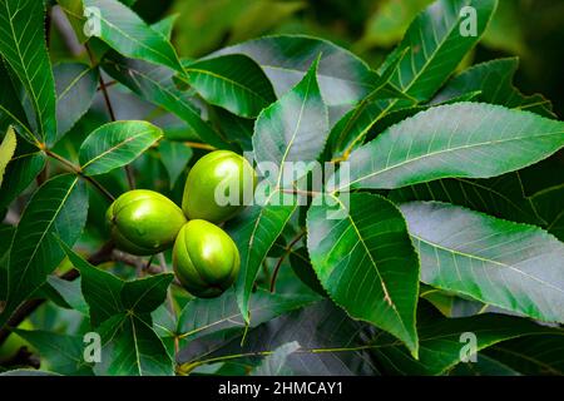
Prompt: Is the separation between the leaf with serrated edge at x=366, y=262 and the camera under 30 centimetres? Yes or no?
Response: no

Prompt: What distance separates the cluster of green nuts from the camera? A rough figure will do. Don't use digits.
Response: fifty-nine centimetres

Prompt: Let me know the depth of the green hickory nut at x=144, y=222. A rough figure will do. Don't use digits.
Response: fifty-eight centimetres

